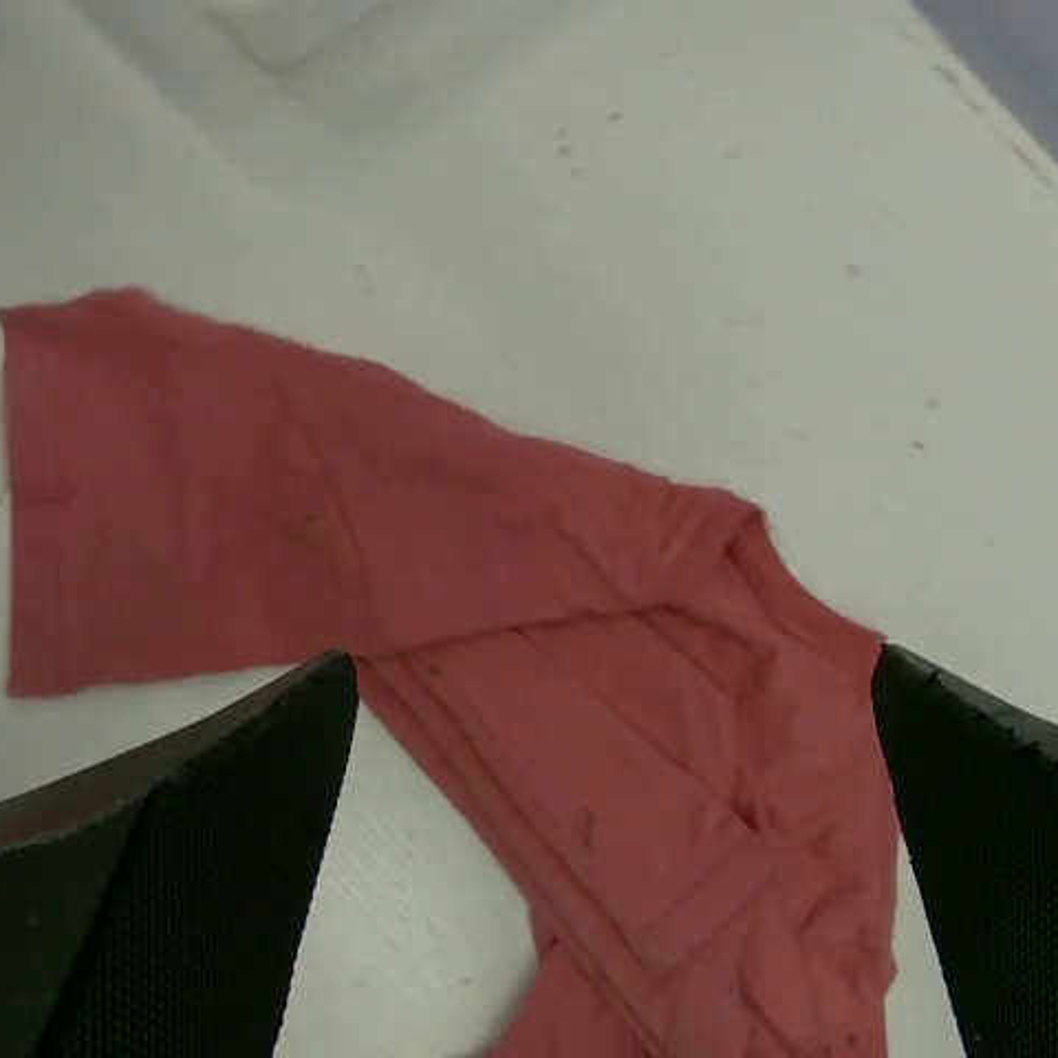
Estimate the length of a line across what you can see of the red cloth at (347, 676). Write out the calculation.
True span: about 47.1 cm
Opposite edges: (15, 555), (892, 876)
Span in the image = sqrt((892 - 15)^2 + (876 - 555)^2) = 934 px
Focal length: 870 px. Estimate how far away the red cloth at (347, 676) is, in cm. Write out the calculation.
Depth = focal length * true span / span in the image = 870 * 47.1 / 934 = 43.9 cm
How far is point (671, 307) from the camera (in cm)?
48.3
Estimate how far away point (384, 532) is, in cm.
42.0
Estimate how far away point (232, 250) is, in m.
0.441
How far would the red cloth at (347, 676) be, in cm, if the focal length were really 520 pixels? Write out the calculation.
Depth = focal length * true span / span in the image = 520 * 47.1 / 934 = 26.2 cm
